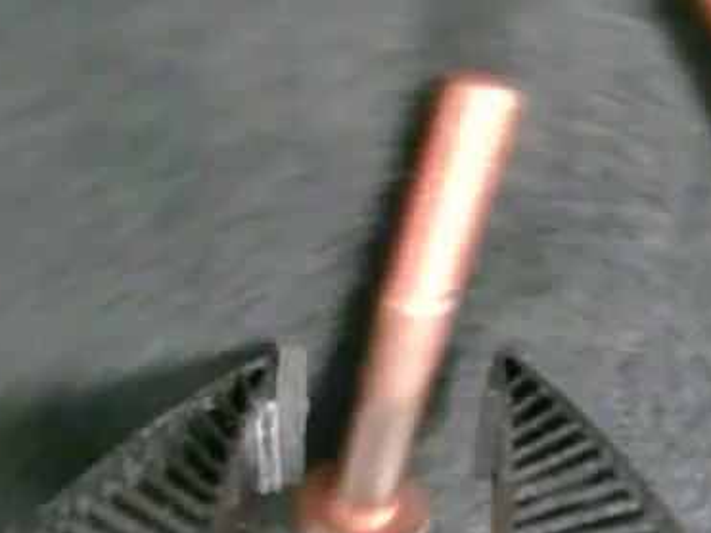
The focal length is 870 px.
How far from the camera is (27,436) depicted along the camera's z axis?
129mm

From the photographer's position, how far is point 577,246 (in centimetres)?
12.5

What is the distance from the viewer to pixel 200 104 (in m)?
0.105

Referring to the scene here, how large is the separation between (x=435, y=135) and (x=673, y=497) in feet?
0.279

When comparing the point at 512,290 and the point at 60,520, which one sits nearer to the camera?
the point at 60,520

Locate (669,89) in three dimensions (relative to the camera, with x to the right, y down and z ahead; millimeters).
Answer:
(41, -23, 115)

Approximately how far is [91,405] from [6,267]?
0.026m

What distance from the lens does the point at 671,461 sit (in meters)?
0.149

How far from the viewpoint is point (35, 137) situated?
0.342ft

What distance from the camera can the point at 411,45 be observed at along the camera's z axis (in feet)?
0.347

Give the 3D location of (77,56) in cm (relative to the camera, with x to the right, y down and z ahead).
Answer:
(-3.2, -2.4, 10.0)

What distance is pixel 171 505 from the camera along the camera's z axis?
0.314 ft

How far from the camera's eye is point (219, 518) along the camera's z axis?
0.314ft

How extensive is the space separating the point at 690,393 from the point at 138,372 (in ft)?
0.286

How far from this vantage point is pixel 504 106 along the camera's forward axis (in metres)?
0.106

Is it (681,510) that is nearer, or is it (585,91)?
(585,91)

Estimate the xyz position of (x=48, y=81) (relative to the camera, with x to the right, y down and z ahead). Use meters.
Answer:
(-0.036, -0.021, 0.101)

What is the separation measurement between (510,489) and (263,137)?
5.1 cm

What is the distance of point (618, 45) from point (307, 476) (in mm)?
77

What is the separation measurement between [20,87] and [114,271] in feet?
0.087
